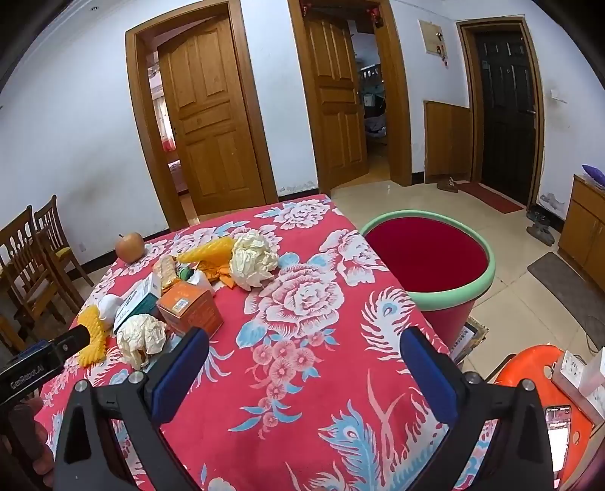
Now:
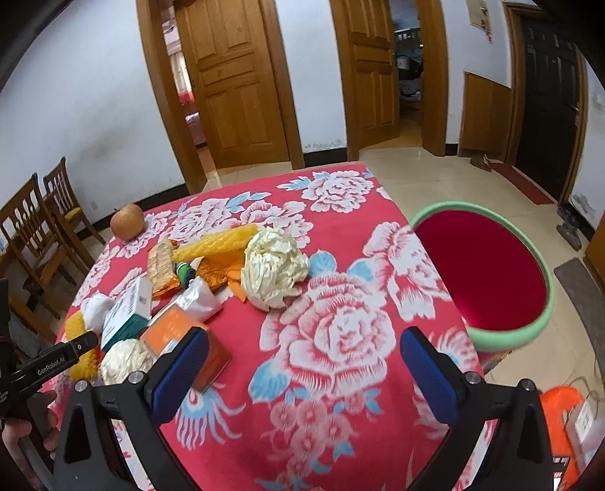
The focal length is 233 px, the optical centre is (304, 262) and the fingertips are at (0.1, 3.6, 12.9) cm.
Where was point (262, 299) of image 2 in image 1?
[245, 277]
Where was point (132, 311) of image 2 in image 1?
[147, 292]
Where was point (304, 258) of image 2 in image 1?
[275, 254]
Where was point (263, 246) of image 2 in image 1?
[245, 244]
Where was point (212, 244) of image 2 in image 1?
[208, 247]
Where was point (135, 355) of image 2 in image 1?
[148, 323]
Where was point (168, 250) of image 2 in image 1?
[171, 261]
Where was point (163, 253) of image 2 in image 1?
[166, 264]
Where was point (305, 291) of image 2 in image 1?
[277, 277]
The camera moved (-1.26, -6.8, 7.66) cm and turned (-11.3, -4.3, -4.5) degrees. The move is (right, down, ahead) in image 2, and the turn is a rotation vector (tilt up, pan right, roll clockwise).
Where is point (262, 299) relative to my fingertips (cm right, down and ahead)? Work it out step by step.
Same point in image 1: (245, 277)
Lens distortion: small
With the camera's turn undone = (245, 277) rotated by (11.3, 4.3, 4.5) degrees = (264, 227)
Shift in y = 227 - 299 = -72 px
Pixels from centre = 227 - 262 = -35 px
Depth = (focal length · move down - pixels from centre · move ahead) / shift = (233 · (-6.8) - (-35) · 7.66) / (-72) = (-1584.4 - (-268.1)) / (-72) = -1316.3 / (-72) = 18.3 cm
Right of the camera = (x - centre x) · depth / focal length = (262 - 304) · 18.3 / 233 = -3.3 cm
Down from the camera = (y - centre y) · depth / focal length = (299 - 262) · 18.3 / 233 = 2.9 cm
From the fingertips = (right, down, depth) - fingertips = (-3.3, 2.9, 18.3) - (0.1, 3.6, 12.9) = (-3.4, -0.7, 5.4) cm
Would closing now pinch that exact spot? no
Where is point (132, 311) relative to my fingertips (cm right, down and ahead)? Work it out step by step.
Same point in image 1: (147, 292)
Lens distortion: too large to triangulate
Estimated depth ≈ 16.0 cm
Right of the camera ≈ -15.1 cm
Down from the camera ≈ 4.3 cm
From the fingertips = (right, down, depth) - fingertips = (-15.1, 4.3, 16.0) - (0.1, 3.6, 12.9) = (-15.2, 0.7, 3.1) cm
Would closing now pinch that exact spot? no
